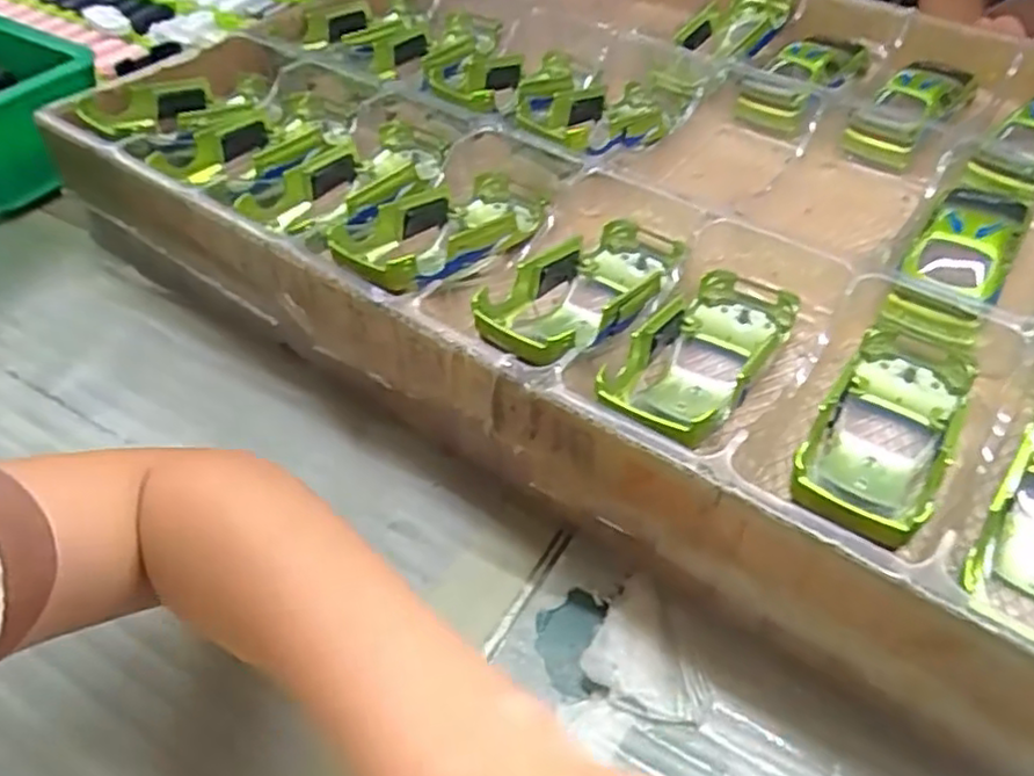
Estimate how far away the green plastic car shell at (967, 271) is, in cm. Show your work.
Edges: (988, 195), (930, 335)
Actual size ≈ 8.0 cm
Apparent size = √((988 − 930)² + (335 − 195)²) = 152 px
Focal length ≈ 750 px
Depth = focal length × actual size ÷ apparent size = 750 × 8.0 ÷ 152 = 39.5 cm
